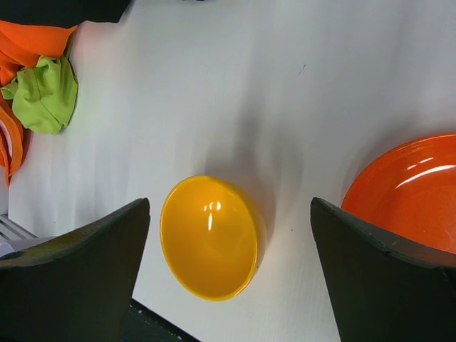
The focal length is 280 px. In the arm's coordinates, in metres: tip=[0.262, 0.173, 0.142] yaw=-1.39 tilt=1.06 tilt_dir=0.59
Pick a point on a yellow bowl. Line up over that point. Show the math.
Yellow bowl: pixel (210, 235)
Going straight down, the gripper lands at: (309, 196)
Error right in the image ≈ -0.099 m
Error up in the image ≈ -0.042 m
Image right, in the arm's axes = (cos(yaw), sin(yaw)) = (cos(-1.39), sin(-1.39)) = (0.180, -0.984)
Image up, in the arm's axes = (-sin(yaw), cos(yaw)) = (0.984, 0.180)
Move = error right × image right + error up × image up = -0.099 × (0.180, -0.984) + (-0.042) × (0.984, 0.180) = (-0.059, 0.090) m
Target = tip + move = (0.262, 0.173) + (-0.059, 0.090) = (0.203, 0.263) m
Distance to move = √((-0.059)² + 0.090²) = 0.108 m
Already lined up (within 0.02 m)? 0.108 ≥ 0.02, so no
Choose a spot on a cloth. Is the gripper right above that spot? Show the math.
Cloth: pixel (45, 92)
Going straight down, the gripper lands at: (309, 196)
Error right in the image ≈ -0.396 m
Error up in the image ≈ 0.155 m
Image right, in the arm's axes = (cos(yaw), sin(yaw)) = (cos(-1.39), sin(-1.39)) = (0.180, -0.984)
Image up, in the arm's axes = (-sin(yaw), cos(yaw)) = (0.984, 0.180)
Move = error right × image right + error up × image up = -0.396 × (0.180, -0.984) + 0.155 × (0.984, 0.180) = (0.081, 0.418) m
Target = tip + move = (0.262, 0.173) + (0.081, 0.418) = (0.343, 0.591) m
Distance to move = √(0.081² + 0.418²) = 0.426 m
Lined up (within 0.02 m)? 0.426 ≥ 0.02, so no
